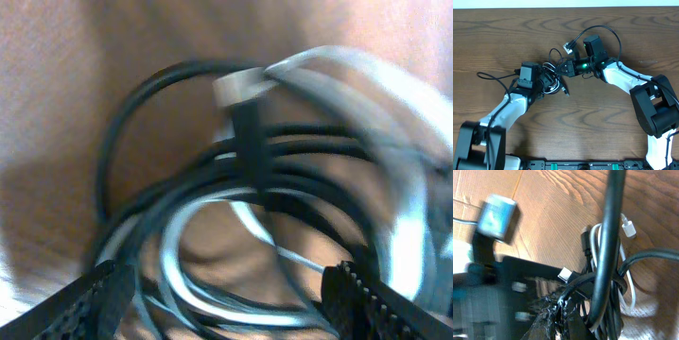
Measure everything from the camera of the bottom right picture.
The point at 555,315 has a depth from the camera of 74 mm.
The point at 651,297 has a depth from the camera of 154 mm.
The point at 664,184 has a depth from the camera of 164 mm.
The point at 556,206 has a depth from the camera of 345 mm.
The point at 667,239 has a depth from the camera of 152 mm.
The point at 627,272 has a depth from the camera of 175 mm.
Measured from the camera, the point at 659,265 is 154 mm away.
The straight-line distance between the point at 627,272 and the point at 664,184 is 98 mm.
